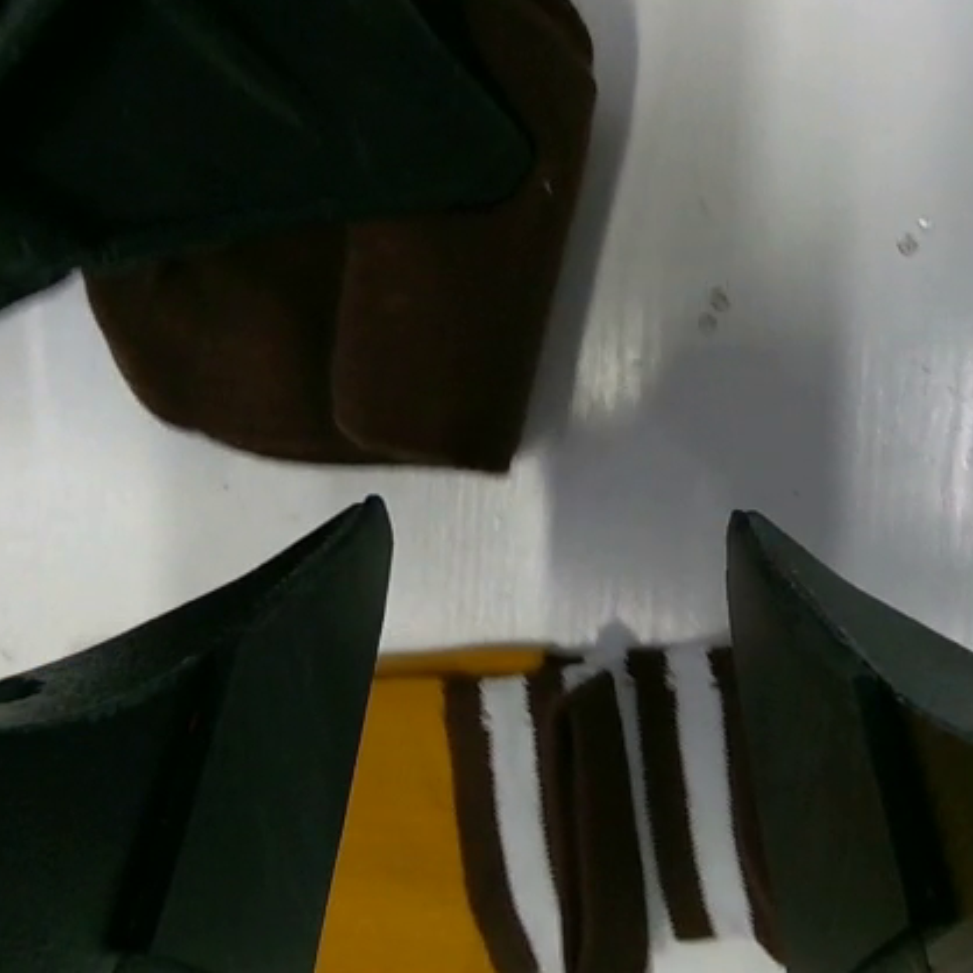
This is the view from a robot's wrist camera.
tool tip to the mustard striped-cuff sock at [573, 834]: 9 centimeters.
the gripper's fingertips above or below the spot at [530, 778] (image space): Above.
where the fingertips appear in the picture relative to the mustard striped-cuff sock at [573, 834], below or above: Above.
